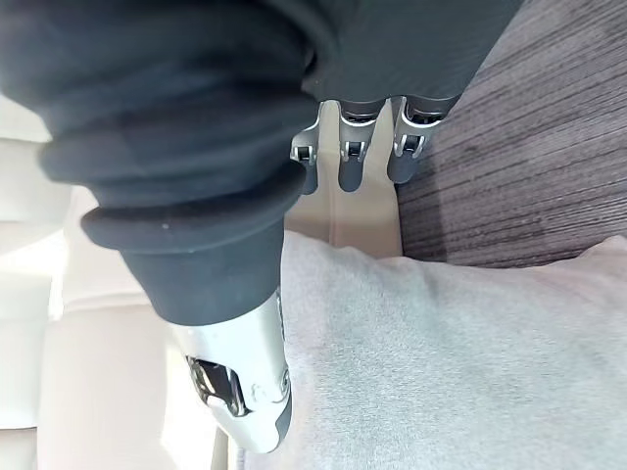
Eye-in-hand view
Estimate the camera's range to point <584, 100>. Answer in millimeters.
334
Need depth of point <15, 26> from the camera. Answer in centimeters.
3.9
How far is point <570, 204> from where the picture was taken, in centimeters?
32.2
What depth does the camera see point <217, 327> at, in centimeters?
6.3
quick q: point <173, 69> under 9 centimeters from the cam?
Yep
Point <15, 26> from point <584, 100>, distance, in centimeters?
48.8
